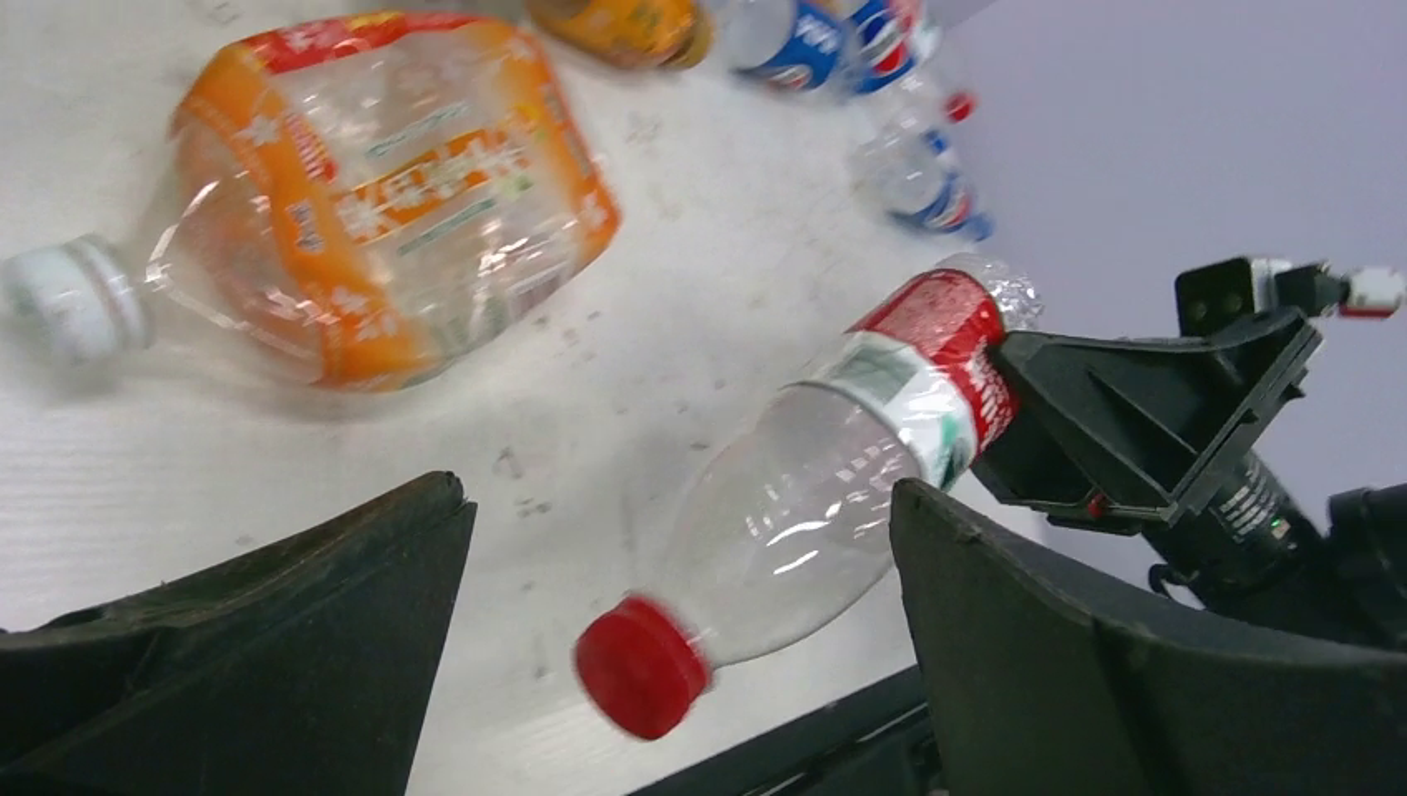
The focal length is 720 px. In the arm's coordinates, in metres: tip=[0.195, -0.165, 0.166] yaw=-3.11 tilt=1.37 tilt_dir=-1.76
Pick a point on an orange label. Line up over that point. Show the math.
Orange label: pixel (334, 219)
Going straight down, the gripper lands at: (351, 568)
Error right in the picture ≈ -0.044 m
Error up in the picture ≈ 0.101 m
Picture right, in the arm's axes = (cos(yaw), sin(yaw)) = (cos(-3.11), sin(-3.11)) = (-1.000, -0.032)
Picture up, in the arm's axes = (-sin(yaw), cos(yaw)) = (0.032, -1.000)
Move = error right × picture right + error up × picture up = -0.044 × (-1.000, -0.032) + 0.101 × (0.032, -1.000) = (0.047, -0.100) m
New position = tip + move = (0.195, -0.165) + (0.047, -0.100) = (0.242, -0.265) m
Distance to move = √(0.047² + (-0.100)²) = 0.110 m
Already lined up (within 0.02 m)? 0.110 ≥ 0.02, so no
